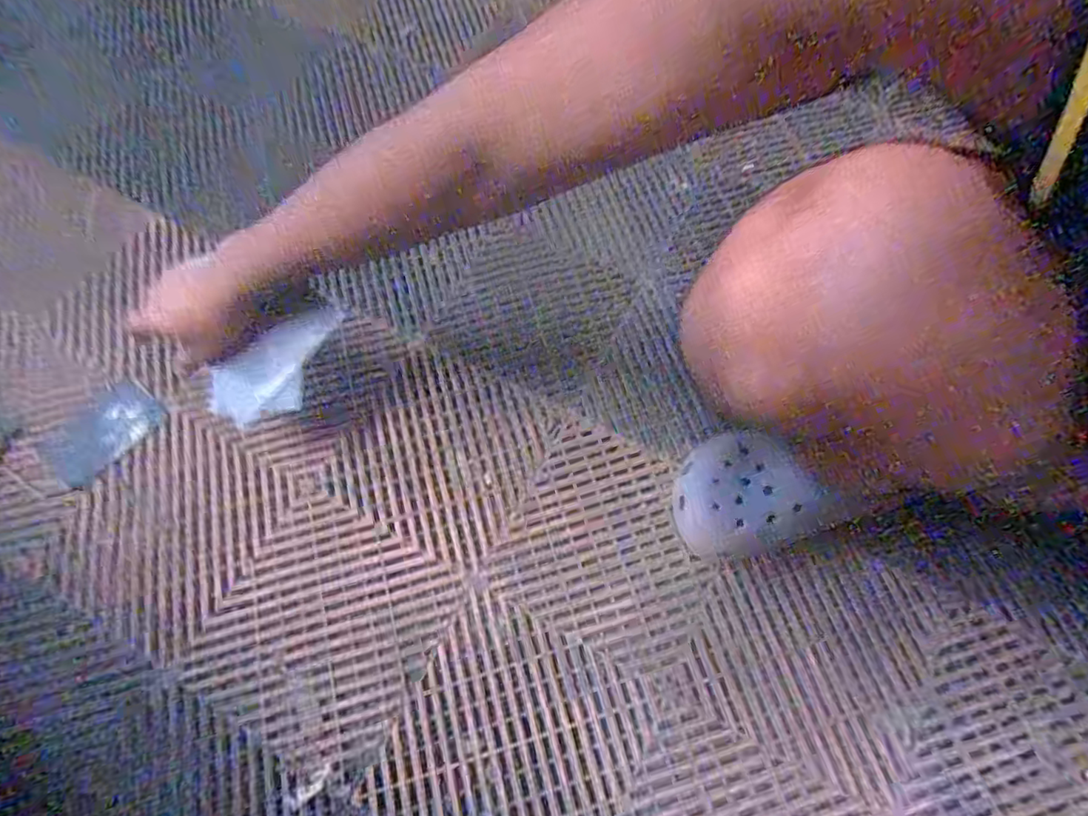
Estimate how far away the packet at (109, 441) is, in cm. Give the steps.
Opposite edges: (52, 473), (148, 392)
Physical span ≈ 13.8 cm
Span in the image = √((148 − 52)² + (473 − 392)²) = 126 px
Focal length ≈ 580 px
Distance from the camera = focal length × physical span / span in the image = 580 × 13.8 / 126 = 63.5 cm
